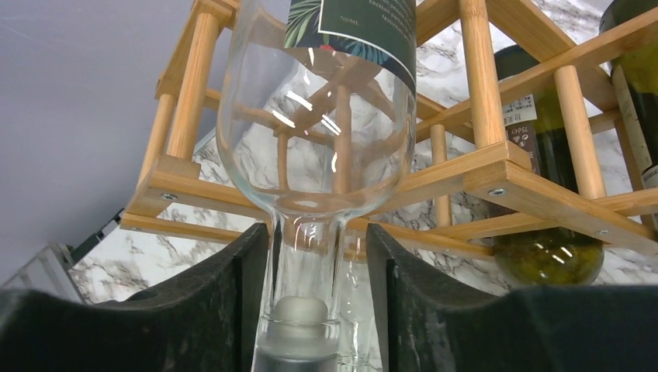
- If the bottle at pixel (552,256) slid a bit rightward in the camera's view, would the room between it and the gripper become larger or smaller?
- Larger
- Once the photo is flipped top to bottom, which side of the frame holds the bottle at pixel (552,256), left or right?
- Right
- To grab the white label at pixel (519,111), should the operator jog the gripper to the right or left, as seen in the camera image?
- Right
